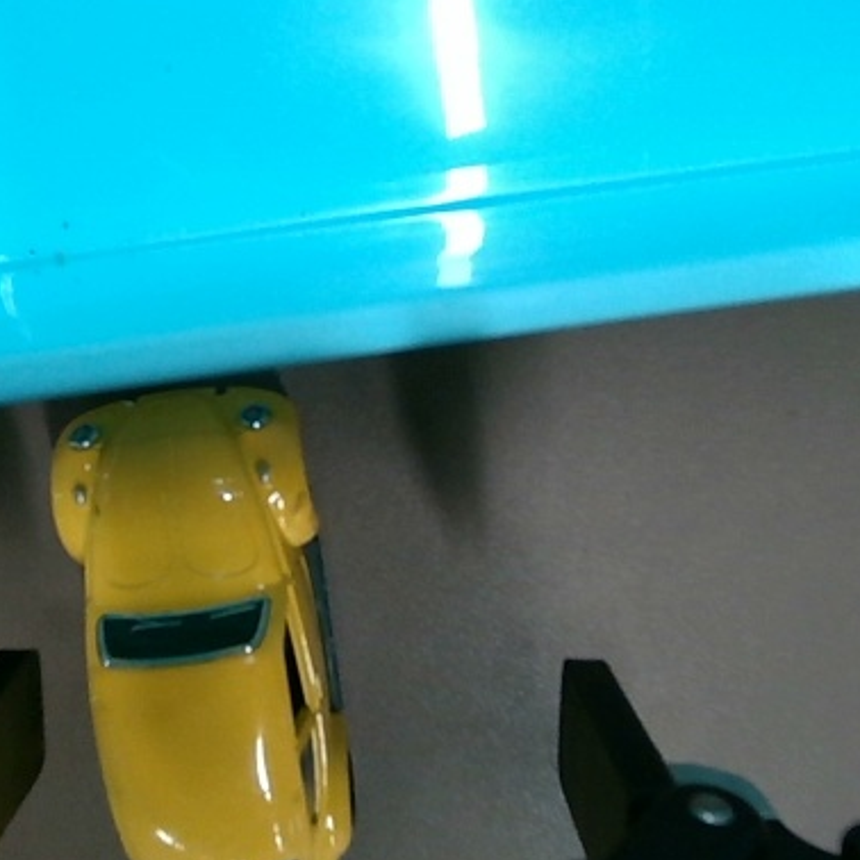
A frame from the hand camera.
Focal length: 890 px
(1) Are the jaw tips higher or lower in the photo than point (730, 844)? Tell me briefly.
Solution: The jaw tips are higher in the photo.
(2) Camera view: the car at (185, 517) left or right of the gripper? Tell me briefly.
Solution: Left, that's it.
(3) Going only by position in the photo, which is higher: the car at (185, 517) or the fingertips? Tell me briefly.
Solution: In the photo, the car at (185, 517) appears higher than the fingertips.
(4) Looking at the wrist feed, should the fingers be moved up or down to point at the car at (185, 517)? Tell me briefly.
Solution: Should be up.
